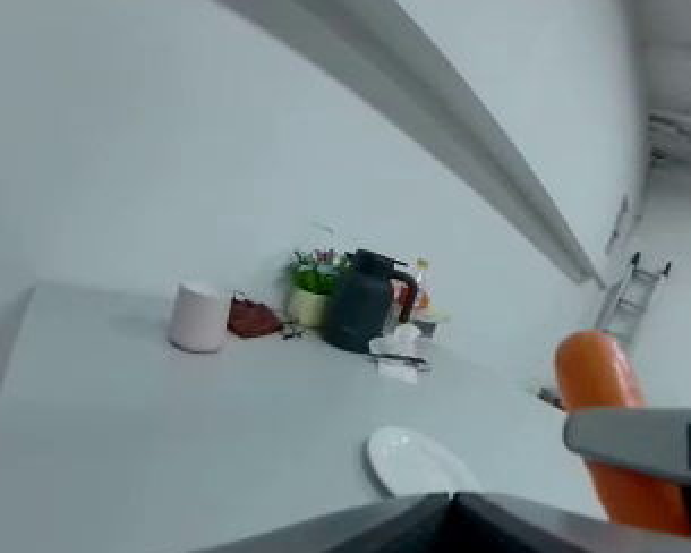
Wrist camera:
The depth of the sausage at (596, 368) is 0.15 m.
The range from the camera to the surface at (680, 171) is 2.34 m.
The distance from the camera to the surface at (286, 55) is 0.69 m.
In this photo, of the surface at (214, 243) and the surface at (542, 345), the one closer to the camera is the surface at (214, 243).
